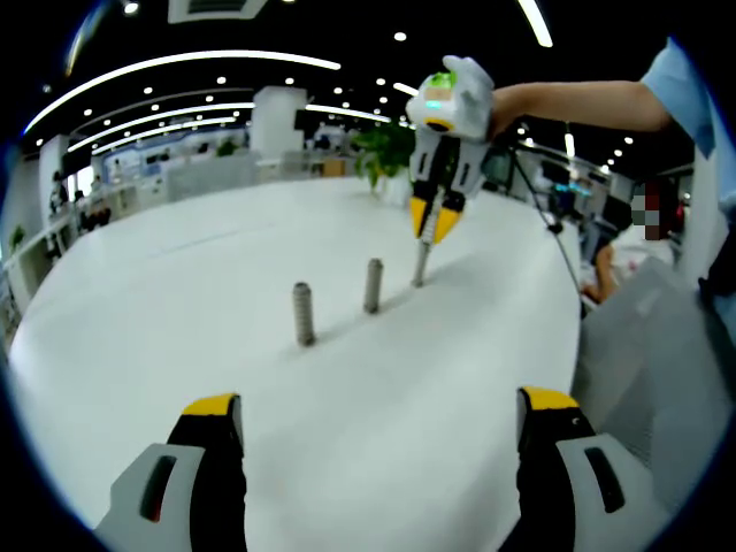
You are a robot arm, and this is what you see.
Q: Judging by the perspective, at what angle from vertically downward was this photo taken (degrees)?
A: About 61°
